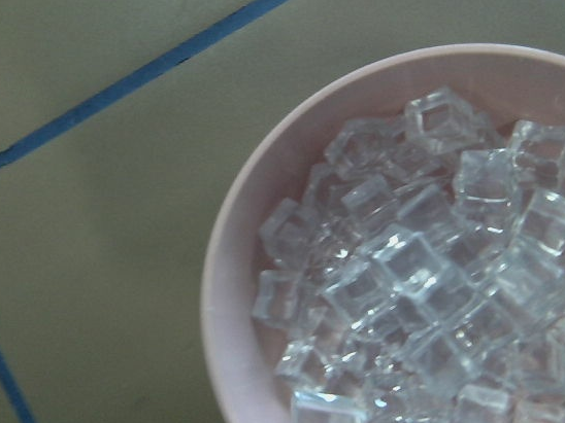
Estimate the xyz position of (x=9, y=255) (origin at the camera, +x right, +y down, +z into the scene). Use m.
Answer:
(-0.171, 0.028, 0.298)

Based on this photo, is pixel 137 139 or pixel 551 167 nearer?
pixel 551 167

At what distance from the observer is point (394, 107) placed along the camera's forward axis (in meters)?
0.217

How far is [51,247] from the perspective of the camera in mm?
295

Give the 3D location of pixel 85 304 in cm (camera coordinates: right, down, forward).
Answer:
(-12.1, 5.7, 29.3)

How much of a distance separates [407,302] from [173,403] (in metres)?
0.161

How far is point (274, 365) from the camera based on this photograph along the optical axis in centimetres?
22.9

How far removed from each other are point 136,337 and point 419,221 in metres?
0.184

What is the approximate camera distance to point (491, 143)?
0.707ft

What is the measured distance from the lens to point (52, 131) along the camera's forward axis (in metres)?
0.296

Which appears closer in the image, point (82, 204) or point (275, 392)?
point (275, 392)

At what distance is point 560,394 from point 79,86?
30.8cm

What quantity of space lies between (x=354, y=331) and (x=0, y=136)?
0.247 metres

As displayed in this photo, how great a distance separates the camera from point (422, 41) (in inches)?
10.78

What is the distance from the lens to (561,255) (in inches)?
8.47

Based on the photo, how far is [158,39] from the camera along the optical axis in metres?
0.290

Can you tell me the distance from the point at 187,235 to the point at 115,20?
0.458 ft

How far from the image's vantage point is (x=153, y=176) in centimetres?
28.9

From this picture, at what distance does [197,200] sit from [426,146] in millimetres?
137

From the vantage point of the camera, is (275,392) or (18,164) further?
(18,164)

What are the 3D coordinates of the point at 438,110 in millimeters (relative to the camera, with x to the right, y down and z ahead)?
(69, -45, 211)
